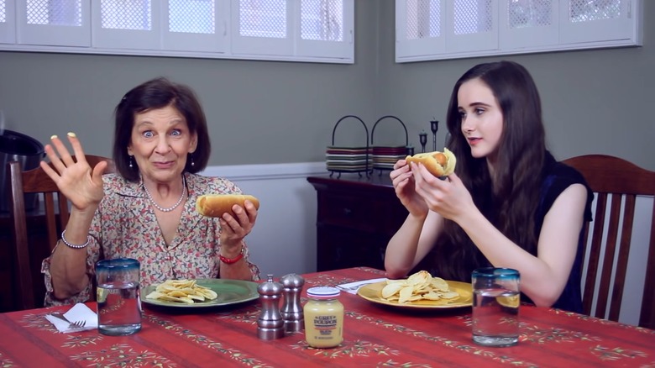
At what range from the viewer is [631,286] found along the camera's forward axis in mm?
2949

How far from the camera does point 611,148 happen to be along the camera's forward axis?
303 cm

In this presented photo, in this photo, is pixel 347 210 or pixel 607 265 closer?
pixel 607 265

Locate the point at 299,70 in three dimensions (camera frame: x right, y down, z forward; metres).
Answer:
(-0.14, -0.57, 3.91)

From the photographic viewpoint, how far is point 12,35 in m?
3.09

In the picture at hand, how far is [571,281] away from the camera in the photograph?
6.09 feet

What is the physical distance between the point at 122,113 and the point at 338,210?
1.62 m

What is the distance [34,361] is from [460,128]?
1.24 meters

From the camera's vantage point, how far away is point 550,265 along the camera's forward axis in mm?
1713

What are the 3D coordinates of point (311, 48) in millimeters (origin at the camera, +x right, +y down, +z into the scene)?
(-82, -676, 3904)

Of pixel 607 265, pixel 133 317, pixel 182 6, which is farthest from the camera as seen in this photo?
pixel 182 6

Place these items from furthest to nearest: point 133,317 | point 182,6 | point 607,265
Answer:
1. point 182,6
2. point 607,265
3. point 133,317

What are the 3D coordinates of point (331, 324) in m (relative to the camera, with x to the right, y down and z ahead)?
(0.01, 0.24, 1.31)

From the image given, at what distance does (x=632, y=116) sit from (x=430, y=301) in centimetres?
174

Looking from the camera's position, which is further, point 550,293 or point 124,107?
point 124,107

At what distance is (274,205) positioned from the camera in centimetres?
384

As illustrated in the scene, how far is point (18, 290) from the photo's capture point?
2.64 meters

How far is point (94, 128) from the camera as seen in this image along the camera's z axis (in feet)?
11.0

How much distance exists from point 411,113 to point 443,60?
1.16ft

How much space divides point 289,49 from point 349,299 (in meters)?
2.34

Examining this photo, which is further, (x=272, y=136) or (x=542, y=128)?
(x=272, y=136)

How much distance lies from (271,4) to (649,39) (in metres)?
1.74

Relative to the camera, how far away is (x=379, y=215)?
11.0 ft
